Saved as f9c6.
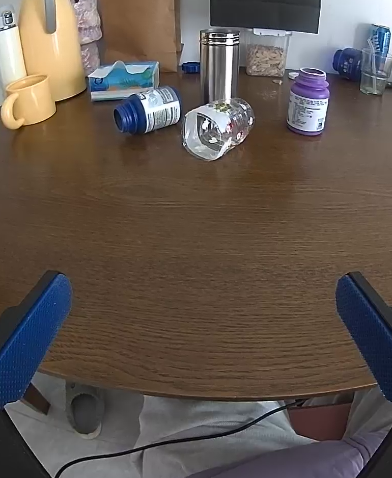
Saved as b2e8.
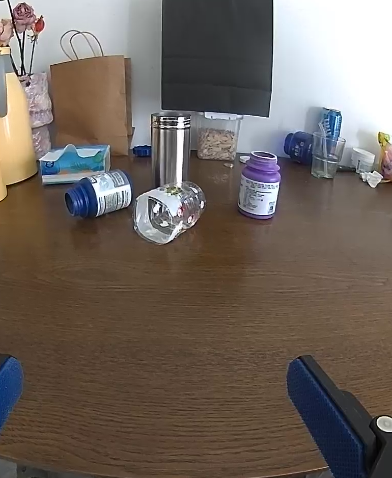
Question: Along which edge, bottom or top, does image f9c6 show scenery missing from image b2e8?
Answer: Bottom.

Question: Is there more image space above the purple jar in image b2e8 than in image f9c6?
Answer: Yes.

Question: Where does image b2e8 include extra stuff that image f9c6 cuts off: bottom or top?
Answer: Top.

